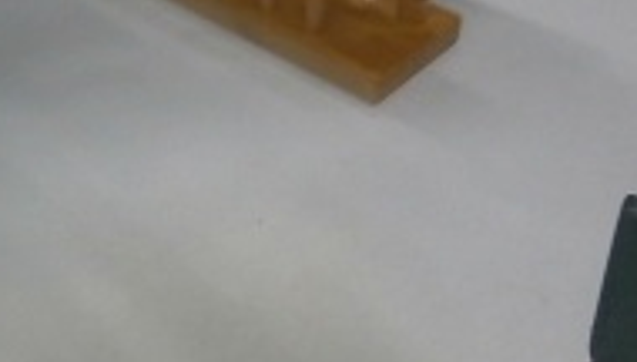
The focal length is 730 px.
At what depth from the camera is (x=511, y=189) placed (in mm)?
308

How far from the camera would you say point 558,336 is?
0.261m

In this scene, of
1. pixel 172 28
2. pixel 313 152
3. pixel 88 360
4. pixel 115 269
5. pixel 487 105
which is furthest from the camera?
pixel 172 28

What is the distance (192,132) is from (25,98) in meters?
0.088

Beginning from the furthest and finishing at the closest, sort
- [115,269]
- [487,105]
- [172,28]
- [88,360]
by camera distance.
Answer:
[172,28]
[487,105]
[115,269]
[88,360]

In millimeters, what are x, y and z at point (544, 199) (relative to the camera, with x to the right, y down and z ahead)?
(86, 7, 305)

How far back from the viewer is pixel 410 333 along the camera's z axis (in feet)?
0.845

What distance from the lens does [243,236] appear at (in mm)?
283

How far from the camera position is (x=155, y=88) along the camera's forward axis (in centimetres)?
34.3

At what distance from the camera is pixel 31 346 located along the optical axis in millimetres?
241

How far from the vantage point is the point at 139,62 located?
358 mm

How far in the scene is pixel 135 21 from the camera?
1.259ft

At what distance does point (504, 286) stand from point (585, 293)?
0.027 meters

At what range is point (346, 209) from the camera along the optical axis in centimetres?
29.5

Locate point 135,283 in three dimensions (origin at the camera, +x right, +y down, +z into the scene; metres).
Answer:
(-0.068, 0.038, 0.263)

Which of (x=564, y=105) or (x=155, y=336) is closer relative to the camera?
(x=155, y=336)

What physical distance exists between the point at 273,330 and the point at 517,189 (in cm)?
11.8

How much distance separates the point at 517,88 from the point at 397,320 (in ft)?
0.473

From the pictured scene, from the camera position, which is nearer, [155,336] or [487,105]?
[155,336]

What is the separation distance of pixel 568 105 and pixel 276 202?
141 mm

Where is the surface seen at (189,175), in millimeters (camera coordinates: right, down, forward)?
(-55, -2, 304)

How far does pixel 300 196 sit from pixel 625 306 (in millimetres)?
213
